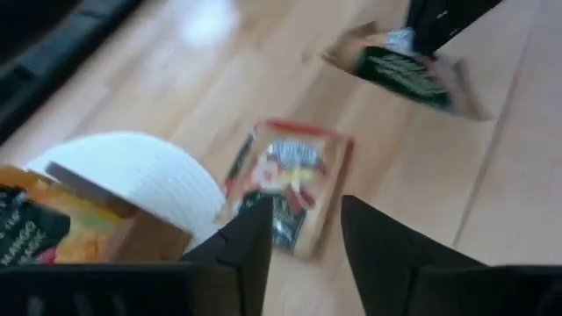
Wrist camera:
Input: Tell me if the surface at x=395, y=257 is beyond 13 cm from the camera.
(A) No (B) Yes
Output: (A)
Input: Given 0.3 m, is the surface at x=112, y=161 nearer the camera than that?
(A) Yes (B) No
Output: (A)
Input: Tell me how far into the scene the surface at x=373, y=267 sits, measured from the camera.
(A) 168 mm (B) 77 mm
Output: (B)
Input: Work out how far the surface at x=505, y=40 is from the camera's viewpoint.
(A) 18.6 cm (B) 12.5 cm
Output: (A)
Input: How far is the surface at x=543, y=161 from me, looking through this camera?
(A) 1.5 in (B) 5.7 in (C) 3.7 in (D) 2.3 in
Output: (B)
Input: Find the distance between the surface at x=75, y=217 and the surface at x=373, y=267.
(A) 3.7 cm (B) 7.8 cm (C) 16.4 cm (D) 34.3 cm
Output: (C)
